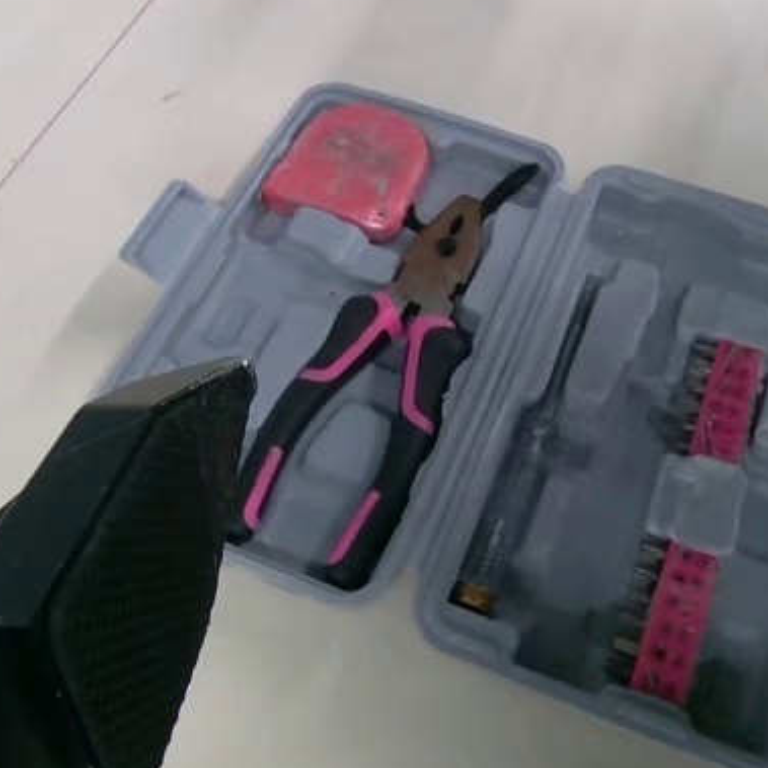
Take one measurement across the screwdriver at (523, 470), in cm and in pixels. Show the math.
Real size ≈ 13.1 cm
Opposite edges: (469, 609), (599, 279)
Size in pixels = √((599 − 469)² + (609 − 279)²) = 355 px
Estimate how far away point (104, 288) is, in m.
0.321
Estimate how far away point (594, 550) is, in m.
0.264
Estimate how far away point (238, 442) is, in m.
0.095
